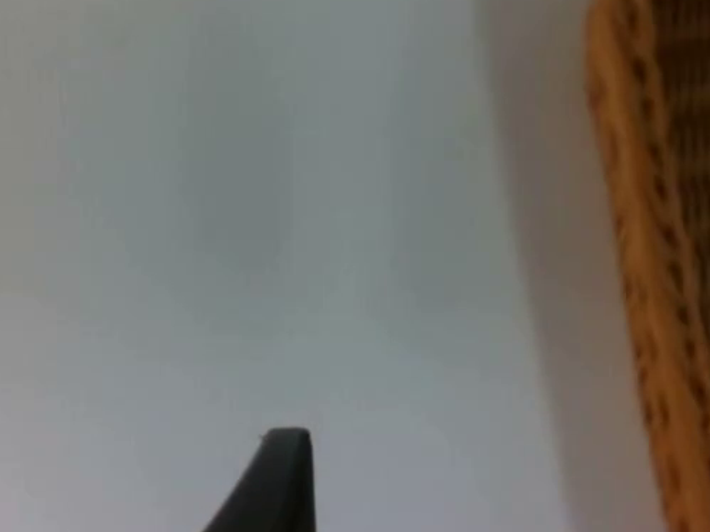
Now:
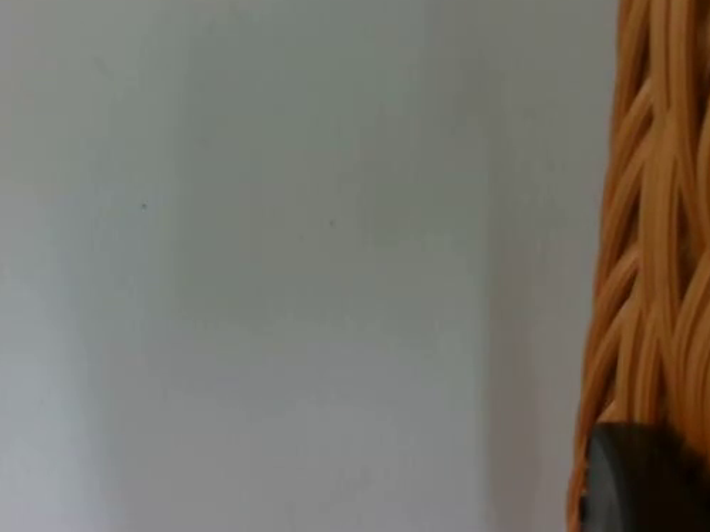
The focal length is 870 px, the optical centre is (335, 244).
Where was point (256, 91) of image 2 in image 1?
[463, 282]
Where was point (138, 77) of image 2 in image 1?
[393, 279]
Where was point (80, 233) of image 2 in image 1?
[360, 374]
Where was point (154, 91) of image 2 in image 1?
[402, 286]
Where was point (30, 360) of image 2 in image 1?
[333, 452]
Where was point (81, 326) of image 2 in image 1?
[361, 431]
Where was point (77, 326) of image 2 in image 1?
[359, 431]
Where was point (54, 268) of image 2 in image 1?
[346, 395]
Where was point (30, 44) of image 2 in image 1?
[334, 264]
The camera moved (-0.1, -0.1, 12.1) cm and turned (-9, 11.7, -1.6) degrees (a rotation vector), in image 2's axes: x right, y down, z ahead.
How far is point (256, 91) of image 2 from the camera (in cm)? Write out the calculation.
Match in image 1: (463, 282)
Lens distortion: small
Corrected for the turn = (463, 282) rotated by (9, -11.7, 1.6) degrees = (285, 146)
Parallax in y = 146 − 91 = 55 px
Pixels from centre = 146 − 244 = -98 px
Depth = (focal length × move down − pixels from centre × move ahead) / parallax = (870 × (-0.1) − (-98) × 12.1) / 55 = (-87 − (-1185.8)) / 55 = 1098.8 / 55 = 20.0 cm
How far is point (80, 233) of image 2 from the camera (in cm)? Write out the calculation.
Match in image 1: (360, 374)
Lens distortion: small
Corrected for the turn = (360, 374) rotated by (9, -11.7, 1.6) degrees = (179, 235)
Parallax in x = 179 − 80 = 99 px
Pixels from centre = 179 − 335 = -156 px
Depth = (focal length × move right − pixels from centre × move ahead) / parallax = (870 × (-0.1) − (-156) × 12.1) / 99 = (-87 − (-1887.6)) / 99 = 1800.6 / 99 = 18.2 cm
